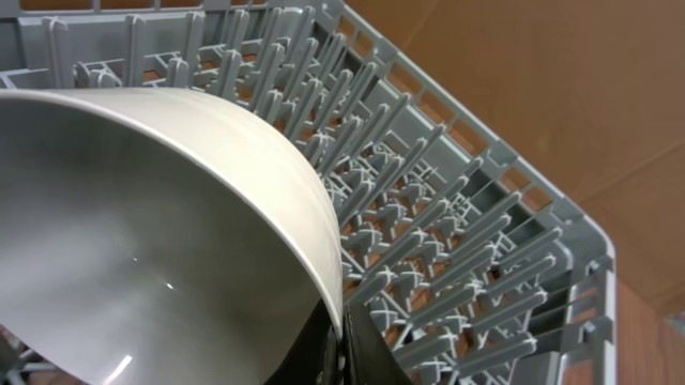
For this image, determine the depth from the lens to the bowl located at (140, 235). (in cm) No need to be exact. 14 cm
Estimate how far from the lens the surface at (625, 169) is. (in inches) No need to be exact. 18 in
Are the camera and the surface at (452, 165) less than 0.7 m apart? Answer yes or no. yes
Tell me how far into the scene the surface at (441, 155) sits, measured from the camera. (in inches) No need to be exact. 17 in
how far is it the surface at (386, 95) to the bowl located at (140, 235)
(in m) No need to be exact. 0.37 m
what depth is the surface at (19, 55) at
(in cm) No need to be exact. 27 cm
